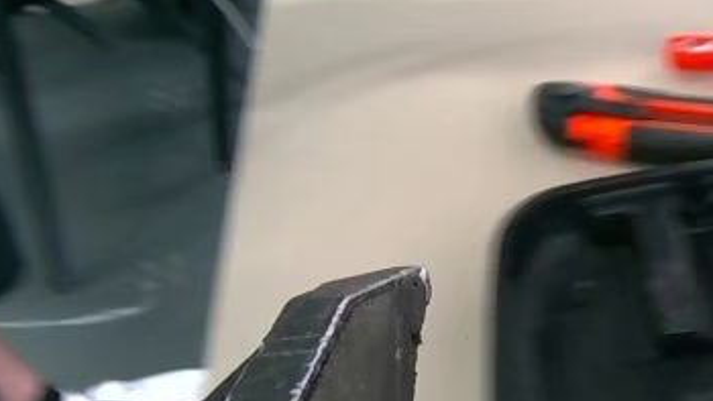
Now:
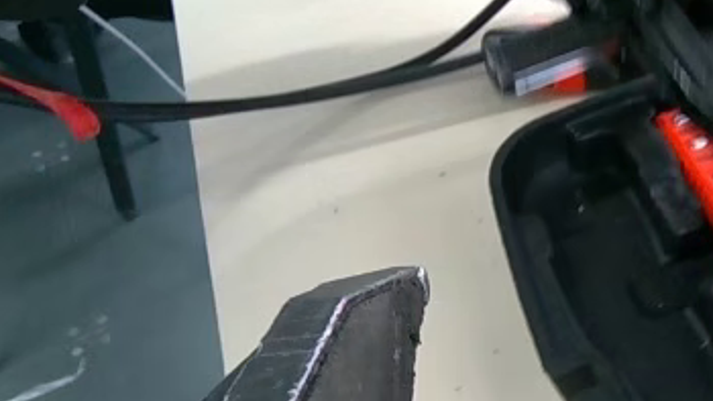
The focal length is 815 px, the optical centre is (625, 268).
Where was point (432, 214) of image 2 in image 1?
[444, 258]
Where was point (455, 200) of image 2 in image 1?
[469, 248]
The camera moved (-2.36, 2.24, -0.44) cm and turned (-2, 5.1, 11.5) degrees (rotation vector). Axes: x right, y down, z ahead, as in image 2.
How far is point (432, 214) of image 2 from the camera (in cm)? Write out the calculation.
Match in image 1: (444, 258)
Lens distortion: small
Without the rotation = (444, 258) rotated by (2, -5.1, -11.5) degrees = (365, 274)
Parallax in x = 365 - 432 = -67 px
Pixels from centre = 365 - 625 = -260 px
Depth = (focal length * move right - pixels from centre * move ahead) / parallax = (815 * (-2.36) - (-260) * (-0.44)) / (-67) = (-1923.4 - 114.4) / (-67) = -2037.8 / (-67) = 30.4 cm
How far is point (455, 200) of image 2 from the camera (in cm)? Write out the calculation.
Match in image 1: (469, 248)
Lens distortion: small
Without the rotation = (469, 248) rotated by (2, -5.1, -11.5) degrees = (389, 259)
Parallax in x = 389 - 455 = -66 px
Pixels from centre = 389 - 625 = -236 px
Depth = (focal length * move right - pixels from centre * move ahead) / parallax = (815 * (-2.36) - (-236) * (-0.44)) / (-66) = (-1923.4 - 103.84) / (-66) = -2027.24 / (-66) = 30.7 cm
